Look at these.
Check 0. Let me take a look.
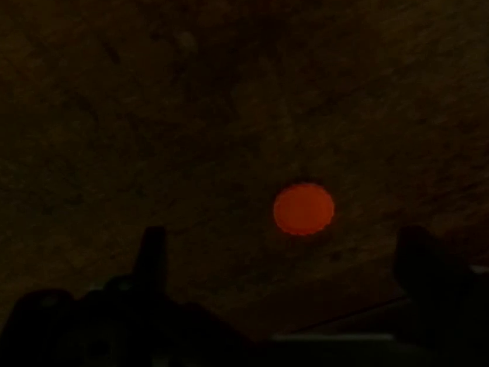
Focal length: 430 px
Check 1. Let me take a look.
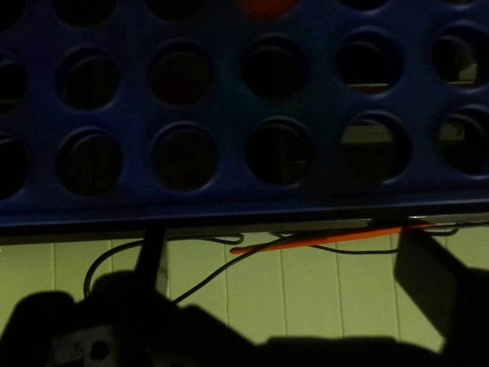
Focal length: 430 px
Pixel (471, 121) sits 17.3 cm from the camera.
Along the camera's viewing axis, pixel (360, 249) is 64.4 cm out.
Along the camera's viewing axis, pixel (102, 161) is 16.2 cm out.
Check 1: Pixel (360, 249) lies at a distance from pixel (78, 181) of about 54.6 cm.
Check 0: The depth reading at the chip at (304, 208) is 22.9 cm.
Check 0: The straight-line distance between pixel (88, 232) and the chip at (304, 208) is 12.1 cm.
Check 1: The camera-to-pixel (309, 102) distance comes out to 16.2 cm.
